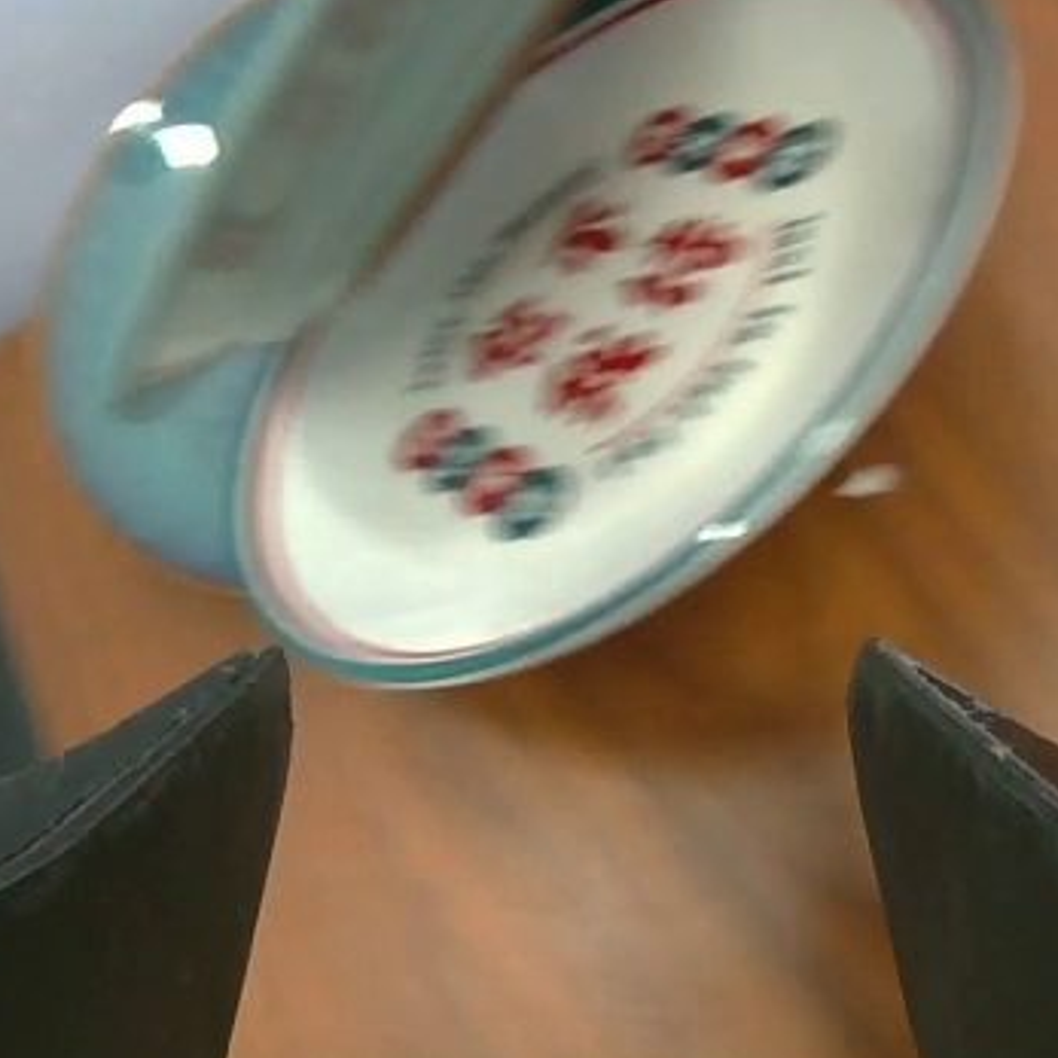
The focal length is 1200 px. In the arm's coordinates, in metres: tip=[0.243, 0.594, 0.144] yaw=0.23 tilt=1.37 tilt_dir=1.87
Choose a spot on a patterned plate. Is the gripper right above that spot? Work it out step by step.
Patterned plate: pixel (644, 300)
Spot straight below the gripper: (765, 866)
Offset right in the image ≈ -0.010 m
Offset up in the image ≈ 0.117 m
Image right, in the arm's axes = (cos(yaw), sin(yaw)) = (cos(0.23), sin(0.23)) = (0.974, 0.228)
Image up, in the arm's axes = (-sin(yaw), cos(yaw)) = (-0.228, 0.974)
Move = offset right × image right + offset up × image up = -0.010 × (0.974, 0.228) + 0.117 × (-0.228, 0.974) = (-0.036, 0.112) m
Target = tip + move = (0.243, 0.594) + (-0.036, 0.112) = (0.207, 0.706) m
Length of the move = √((-0.036)² + 0.112²) = 0.118 m
Lined up (within 0.02 m)? 0.118 ≥ 0.02, so no
